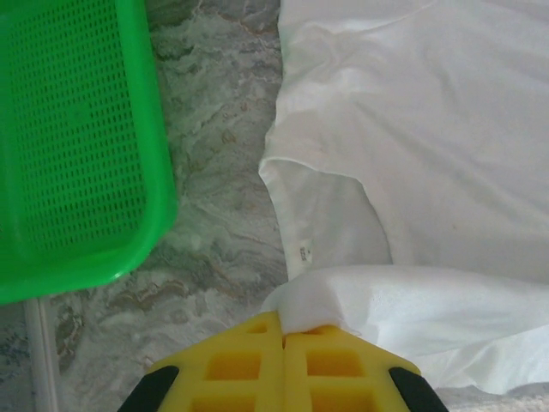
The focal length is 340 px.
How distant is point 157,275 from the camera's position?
340mm

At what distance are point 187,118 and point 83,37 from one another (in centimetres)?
16.4

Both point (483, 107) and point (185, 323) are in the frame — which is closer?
point (483, 107)

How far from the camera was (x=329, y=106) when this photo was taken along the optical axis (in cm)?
32.2

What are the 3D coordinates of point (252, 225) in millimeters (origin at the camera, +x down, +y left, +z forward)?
(18, 25, 326)

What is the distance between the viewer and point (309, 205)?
31.7cm

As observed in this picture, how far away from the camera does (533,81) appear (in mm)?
289

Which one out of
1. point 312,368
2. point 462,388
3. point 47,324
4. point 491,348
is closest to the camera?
point 312,368

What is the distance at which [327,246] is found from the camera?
0.31 meters

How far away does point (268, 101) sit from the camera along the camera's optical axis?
0.34 m

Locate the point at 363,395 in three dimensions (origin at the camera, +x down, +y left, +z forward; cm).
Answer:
(3.3, -1.5, 5.8)

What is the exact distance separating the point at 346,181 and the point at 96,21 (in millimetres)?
333

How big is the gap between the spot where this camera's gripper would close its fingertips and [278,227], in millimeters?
229

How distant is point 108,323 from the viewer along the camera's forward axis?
0.35 m

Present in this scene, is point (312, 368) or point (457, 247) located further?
point (457, 247)

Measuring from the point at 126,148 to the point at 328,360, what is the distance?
342mm

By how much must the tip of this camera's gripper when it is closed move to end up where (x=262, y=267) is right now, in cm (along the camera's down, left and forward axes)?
(2.3, 1.6, 22.8)

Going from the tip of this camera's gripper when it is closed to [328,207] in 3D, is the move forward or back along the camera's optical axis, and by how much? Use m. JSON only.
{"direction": "forward", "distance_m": 0.221}

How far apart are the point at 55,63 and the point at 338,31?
31.8cm

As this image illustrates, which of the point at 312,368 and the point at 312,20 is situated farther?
the point at 312,20

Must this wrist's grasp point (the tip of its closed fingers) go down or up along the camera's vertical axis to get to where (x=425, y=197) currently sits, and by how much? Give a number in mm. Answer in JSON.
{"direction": "up", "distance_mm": 43}

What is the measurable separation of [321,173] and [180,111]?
162mm

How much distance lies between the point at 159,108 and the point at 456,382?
0.35m

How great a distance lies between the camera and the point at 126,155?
1.152 ft

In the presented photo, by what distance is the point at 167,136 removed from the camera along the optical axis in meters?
0.35

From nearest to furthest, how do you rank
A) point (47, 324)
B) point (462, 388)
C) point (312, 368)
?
point (312, 368), point (462, 388), point (47, 324)

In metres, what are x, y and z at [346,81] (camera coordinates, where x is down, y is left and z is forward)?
(-0.120, -0.064, 0.321)
